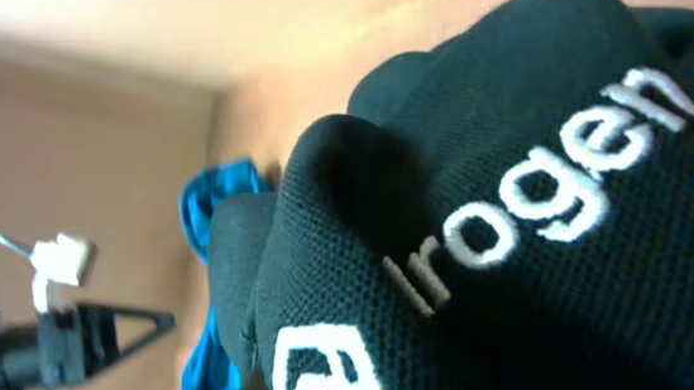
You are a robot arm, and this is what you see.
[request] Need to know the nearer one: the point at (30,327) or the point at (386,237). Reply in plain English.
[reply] The point at (386,237) is closer.
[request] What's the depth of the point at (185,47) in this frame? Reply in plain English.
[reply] 66.7 centimeters, roughly.
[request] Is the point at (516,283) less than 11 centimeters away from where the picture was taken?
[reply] Yes
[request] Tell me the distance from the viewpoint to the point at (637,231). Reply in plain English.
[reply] Roughly 6.4 centimeters.
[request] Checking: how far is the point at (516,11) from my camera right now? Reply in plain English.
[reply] About 9.2 centimeters from the camera.
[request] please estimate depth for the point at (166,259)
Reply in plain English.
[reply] About 89.1 centimeters from the camera.
